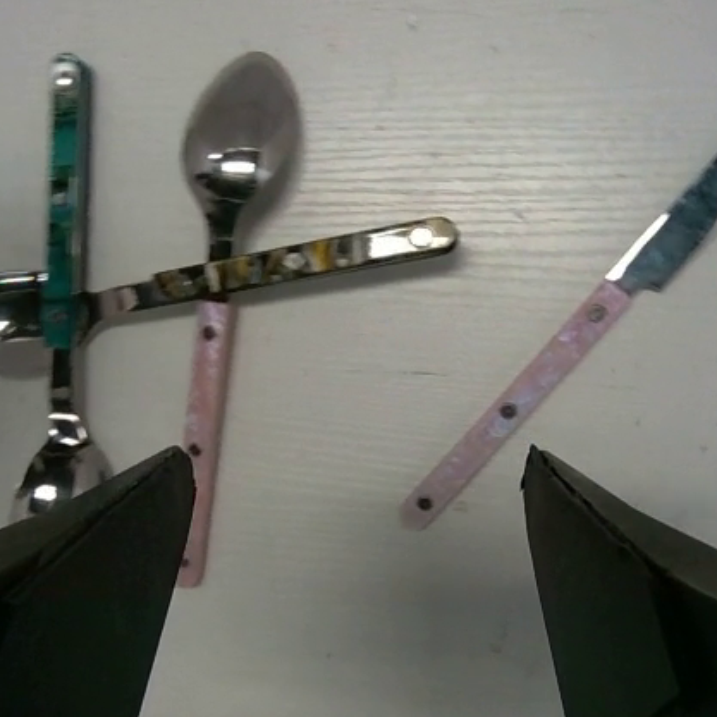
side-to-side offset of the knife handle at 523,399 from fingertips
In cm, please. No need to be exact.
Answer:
right: 6
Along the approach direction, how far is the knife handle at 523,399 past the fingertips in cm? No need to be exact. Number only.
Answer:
7
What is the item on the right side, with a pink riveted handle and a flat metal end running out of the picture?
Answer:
A table knife
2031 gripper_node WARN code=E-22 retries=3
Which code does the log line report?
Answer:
E-22
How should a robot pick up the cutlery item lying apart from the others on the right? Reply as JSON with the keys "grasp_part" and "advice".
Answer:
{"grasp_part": "pink handle", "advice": "Close the gripper across the middle of the handle and keep the blade pointed away from people."}
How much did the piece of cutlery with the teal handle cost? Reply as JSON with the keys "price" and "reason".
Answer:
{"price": null, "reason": "The photo can't show what it cost, so I can't tell."}
